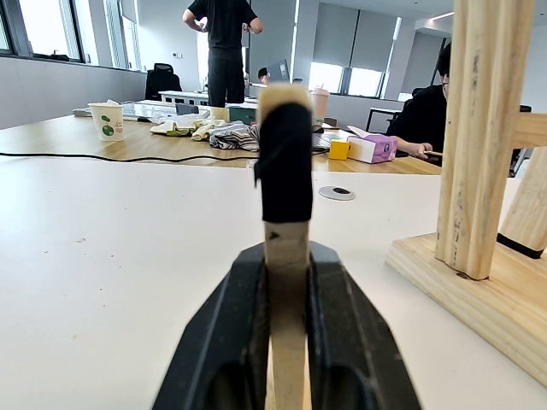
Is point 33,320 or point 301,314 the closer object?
point 301,314

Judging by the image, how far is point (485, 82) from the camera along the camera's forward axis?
140 millimetres

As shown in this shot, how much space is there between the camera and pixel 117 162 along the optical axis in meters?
0.399

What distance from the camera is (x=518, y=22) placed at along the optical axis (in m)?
0.123

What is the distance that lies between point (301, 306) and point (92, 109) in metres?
0.803

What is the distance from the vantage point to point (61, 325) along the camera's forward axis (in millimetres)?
146

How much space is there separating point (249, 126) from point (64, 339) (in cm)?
72.1

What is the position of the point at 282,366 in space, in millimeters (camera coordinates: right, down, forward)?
(0, 50, 92)

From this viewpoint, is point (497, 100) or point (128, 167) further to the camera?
point (128, 167)

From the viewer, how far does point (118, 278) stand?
184 mm

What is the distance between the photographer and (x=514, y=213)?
23.2cm

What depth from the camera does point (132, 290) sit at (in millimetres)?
174

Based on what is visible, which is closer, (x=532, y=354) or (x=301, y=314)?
(x=301, y=314)

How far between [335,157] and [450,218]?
53.9cm

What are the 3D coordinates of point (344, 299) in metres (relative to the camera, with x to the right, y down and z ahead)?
(0.015, 0.018, 0.063)

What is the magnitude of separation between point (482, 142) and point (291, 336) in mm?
159

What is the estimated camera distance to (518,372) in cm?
14.2

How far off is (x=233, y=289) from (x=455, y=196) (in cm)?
17.5

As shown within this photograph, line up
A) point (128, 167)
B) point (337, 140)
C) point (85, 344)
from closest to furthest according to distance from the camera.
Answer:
point (85, 344) → point (128, 167) → point (337, 140)

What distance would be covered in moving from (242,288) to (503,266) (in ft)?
0.727

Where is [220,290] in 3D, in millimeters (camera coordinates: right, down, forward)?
(-16, 17, 68)

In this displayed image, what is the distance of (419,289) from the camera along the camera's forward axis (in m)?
0.199

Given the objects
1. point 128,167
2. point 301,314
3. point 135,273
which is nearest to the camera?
point 301,314
